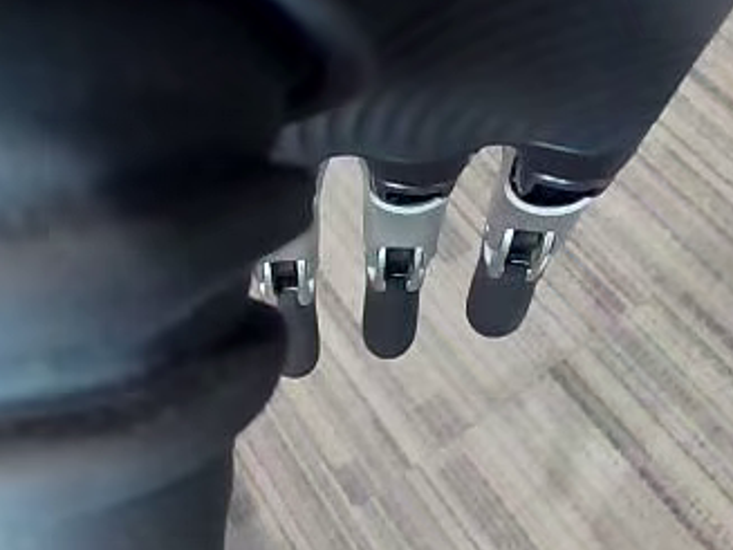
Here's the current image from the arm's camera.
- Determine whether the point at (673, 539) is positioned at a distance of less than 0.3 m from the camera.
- no
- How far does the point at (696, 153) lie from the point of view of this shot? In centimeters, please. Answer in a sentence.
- The point at (696, 153) appears at a camera distance of 60.7 cm.
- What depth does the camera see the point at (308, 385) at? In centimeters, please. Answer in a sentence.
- From where the picture was taken, the point at (308, 385) is about 62.5 cm away.
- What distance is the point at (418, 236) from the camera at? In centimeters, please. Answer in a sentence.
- The point at (418, 236) has a depth from the camera of 16.9 cm.
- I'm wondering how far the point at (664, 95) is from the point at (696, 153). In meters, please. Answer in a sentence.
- The 3D distance between the point at (696, 153) and the point at (664, 95) comes to 0.567 m.
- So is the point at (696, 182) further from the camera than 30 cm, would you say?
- yes
